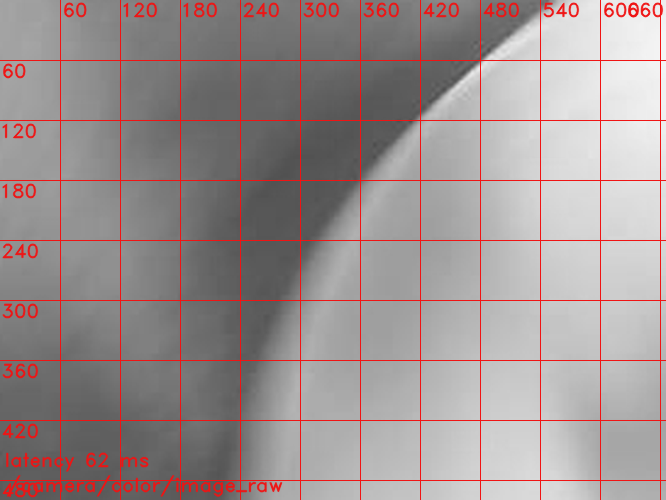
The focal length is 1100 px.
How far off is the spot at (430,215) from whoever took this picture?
around 20.5 centimetres
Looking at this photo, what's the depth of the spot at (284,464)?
around 19.3 centimetres
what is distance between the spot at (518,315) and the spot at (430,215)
around 2.5 centimetres
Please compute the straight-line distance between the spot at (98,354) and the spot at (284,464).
around 4.6 centimetres
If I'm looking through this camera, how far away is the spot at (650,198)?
around 21.2 centimetres
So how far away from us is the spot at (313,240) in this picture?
around 22.0 centimetres
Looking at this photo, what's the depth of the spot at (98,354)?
around 21.5 centimetres
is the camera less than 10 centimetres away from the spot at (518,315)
no
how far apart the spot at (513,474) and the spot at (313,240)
around 6.0 centimetres
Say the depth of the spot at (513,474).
around 19.9 centimetres
